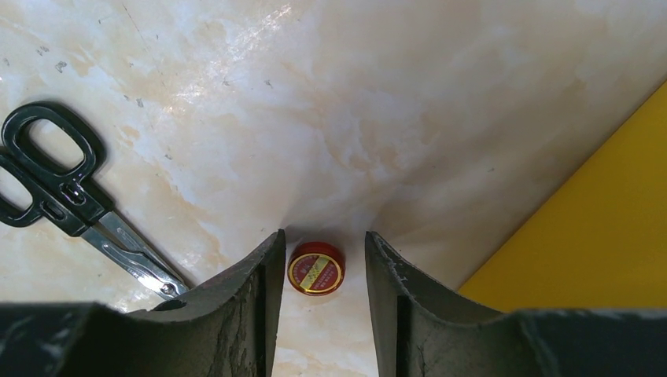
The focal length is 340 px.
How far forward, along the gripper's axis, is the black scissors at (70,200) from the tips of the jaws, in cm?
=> about 0.6 cm
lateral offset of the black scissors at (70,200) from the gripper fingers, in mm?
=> left: 105 mm
